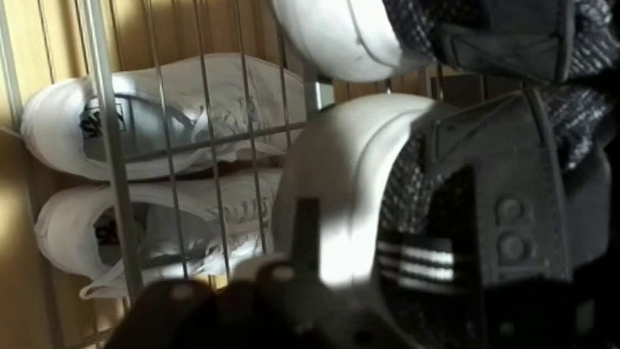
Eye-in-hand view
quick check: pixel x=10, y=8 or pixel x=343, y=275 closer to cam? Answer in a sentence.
Pixel x=343, y=275 is closest.
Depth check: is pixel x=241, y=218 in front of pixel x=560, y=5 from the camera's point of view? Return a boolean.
False
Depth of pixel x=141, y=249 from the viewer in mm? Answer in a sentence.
I'd estimate 529 millimeters.
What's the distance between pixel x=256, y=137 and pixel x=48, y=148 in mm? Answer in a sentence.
The distance is about 187 millimeters.
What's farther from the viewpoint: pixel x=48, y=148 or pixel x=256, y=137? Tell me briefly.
Looks like pixel x=256, y=137.
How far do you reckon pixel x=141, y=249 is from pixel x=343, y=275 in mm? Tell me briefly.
Looks like 400 millimeters.
